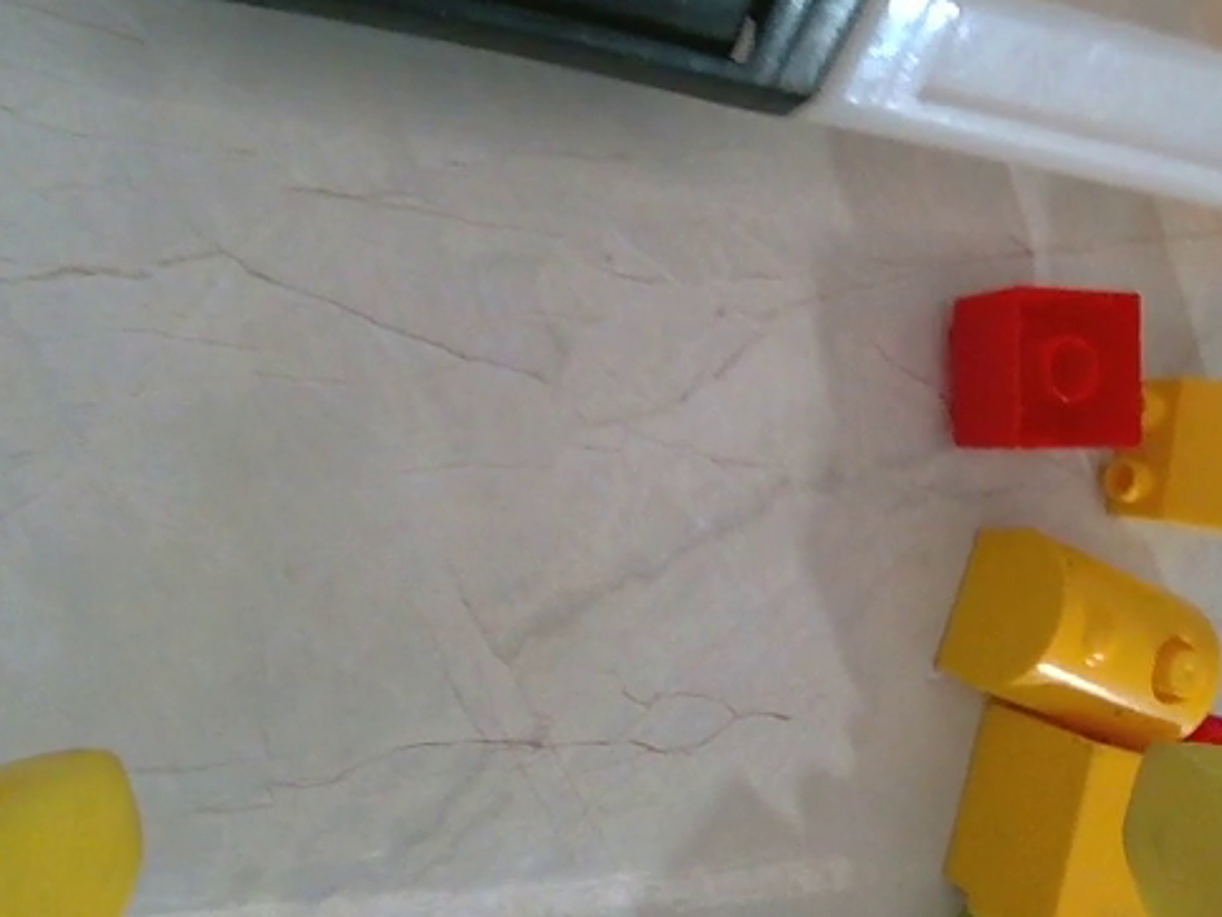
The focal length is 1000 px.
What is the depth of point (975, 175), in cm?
21.5
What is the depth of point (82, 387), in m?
0.159
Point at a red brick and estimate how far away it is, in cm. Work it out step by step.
Pixel: (1046, 365)
Edge pixels: (948, 367), (1142, 367)
Size in pixels = 1142 - 948 = 194 px
Real size ~ 3.8 cm
Depth = focal length * real size / size in pixels = 1000 * 3.8 / 194 = 19.6 cm
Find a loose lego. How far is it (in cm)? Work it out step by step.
Pixel: (1079, 637)
Edge pixels: (1055, 720), (1115, 570)
Size in pixels = sqrt((1115 - 1055)**2 + (720 - 570)**2) = 162 px
Real size ~ 3.2 cm
Depth = focal length * real size / size in pixels = 1000 * 3.2 / 162 = 19.8 cm
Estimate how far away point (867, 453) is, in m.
0.206
